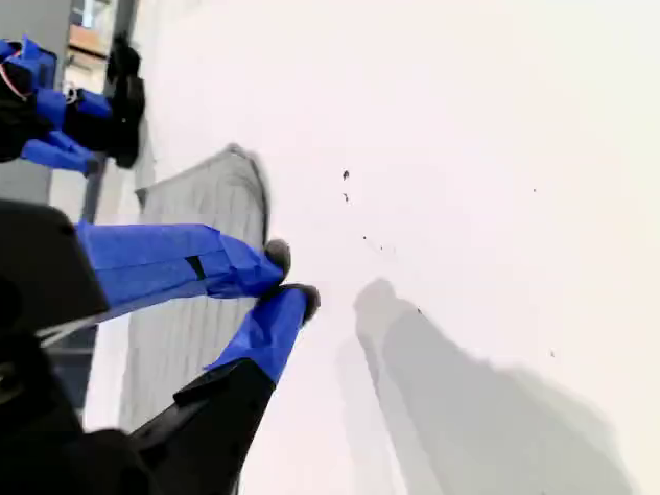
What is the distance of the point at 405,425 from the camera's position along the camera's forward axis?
0.423 ft

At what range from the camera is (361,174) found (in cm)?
16.5

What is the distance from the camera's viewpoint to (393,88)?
0.515 feet

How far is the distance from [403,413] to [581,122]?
0.085 meters

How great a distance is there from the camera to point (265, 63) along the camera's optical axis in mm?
253

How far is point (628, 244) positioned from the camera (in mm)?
89

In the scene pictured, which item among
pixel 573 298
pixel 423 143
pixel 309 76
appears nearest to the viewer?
pixel 573 298

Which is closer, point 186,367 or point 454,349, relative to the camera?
point 454,349

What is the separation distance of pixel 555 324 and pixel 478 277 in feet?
0.073

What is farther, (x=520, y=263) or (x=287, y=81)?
(x=287, y=81)

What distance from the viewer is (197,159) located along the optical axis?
332 millimetres

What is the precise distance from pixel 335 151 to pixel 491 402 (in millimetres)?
109

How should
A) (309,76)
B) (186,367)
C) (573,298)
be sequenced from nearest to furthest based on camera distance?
(573,298)
(309,76)
(186,367)

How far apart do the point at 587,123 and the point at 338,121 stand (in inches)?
3.99

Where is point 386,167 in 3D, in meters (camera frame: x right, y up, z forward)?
(0.019, 0.026, 0.154)

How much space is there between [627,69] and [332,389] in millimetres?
121

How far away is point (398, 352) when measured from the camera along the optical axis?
0.446ft

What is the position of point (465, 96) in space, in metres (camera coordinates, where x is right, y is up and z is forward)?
(0.037, 0.041, 0.129)

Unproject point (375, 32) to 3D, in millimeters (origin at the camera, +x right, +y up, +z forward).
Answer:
(16, 77, 170)

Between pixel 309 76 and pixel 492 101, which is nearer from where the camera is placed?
pixel 492 101

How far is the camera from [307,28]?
0.713 feet

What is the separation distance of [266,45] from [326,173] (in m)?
0.111

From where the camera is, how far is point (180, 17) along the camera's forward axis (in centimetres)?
44.2
